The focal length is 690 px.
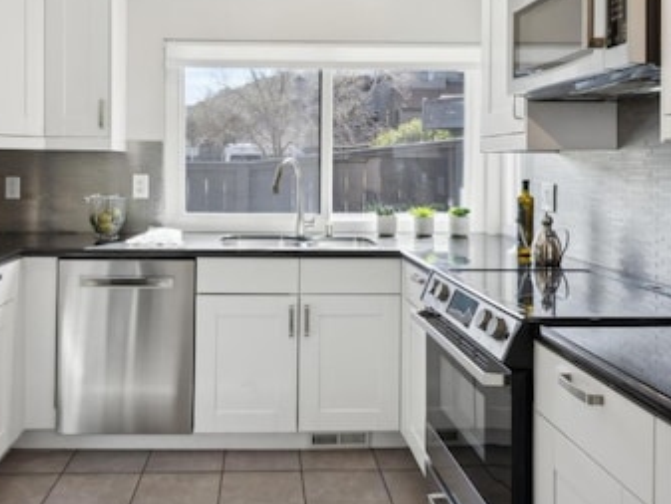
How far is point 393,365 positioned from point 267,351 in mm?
558

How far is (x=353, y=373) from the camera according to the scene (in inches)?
123

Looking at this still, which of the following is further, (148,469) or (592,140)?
(148,469)

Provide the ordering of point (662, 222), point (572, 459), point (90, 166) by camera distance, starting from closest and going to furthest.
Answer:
point (572, 459) < point (662, 222) < point (90, 166)

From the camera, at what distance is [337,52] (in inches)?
142

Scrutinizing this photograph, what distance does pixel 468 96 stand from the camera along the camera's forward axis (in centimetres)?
380

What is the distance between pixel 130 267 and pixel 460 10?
2.17 meters

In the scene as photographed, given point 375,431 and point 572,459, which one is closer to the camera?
point 572,459

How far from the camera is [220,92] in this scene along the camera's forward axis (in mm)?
3645

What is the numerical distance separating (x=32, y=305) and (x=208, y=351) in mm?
782

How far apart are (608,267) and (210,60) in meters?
2.20

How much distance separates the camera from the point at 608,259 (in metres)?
2.56

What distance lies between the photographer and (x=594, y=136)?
2.45 meters

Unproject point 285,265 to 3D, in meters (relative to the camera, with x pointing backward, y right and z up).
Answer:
(-3.05, -0.22, -0.06)

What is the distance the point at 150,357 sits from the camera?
9.88ft

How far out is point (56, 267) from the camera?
2933mm

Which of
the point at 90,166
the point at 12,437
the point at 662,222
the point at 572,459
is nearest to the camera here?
the point at 572,459

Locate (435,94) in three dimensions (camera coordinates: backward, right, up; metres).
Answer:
(-3.79, 0.54, 0.87)

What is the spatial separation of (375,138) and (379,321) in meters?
1.14

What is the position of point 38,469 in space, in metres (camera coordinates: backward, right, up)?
(-2.91, -1.25, -0.90)

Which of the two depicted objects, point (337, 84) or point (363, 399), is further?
point (337, 84)

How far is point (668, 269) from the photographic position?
2.20m

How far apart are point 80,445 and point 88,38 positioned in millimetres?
1862
